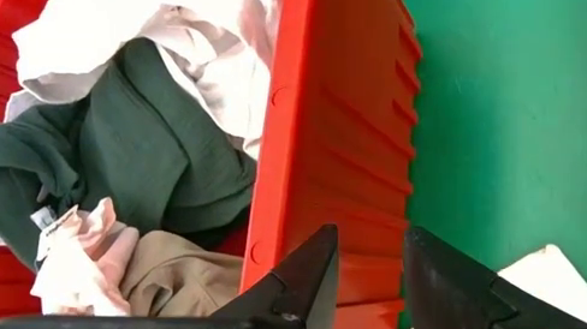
Is the spot at pixel (102, 45) more remote from the camera than the spot at pixel (22, 115)? Write 1 for yes and 0 for no.
0

From the camera's viewpoint, is the spot at pixel (236, 328) closer in than the spot at pixel (402, 34)? Write 1 for yes and 0 for no.
1

What's the distance from my viewpoint to the spot at pixel (114, 274), in millimetres?
326

I'm trying to tell which is farther from the camera, the spot at pixel (16, 19) or the spot at pixel (241, 189).
spot at pixel (16, 19)

How far from the spot at pixel (241, 189) is the spot at pixel (102, 45), in millimetres?
165

